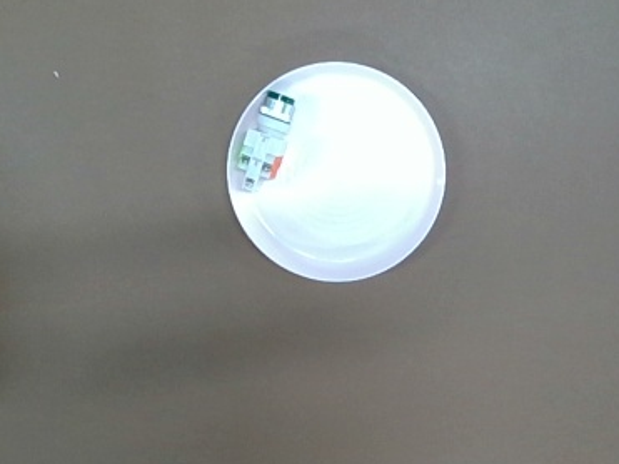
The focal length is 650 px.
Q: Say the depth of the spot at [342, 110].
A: Roughly 21.9 in.
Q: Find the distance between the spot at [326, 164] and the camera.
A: Roughly 22.3 in.
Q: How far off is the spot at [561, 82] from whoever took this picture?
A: Roughly 21.2 in.
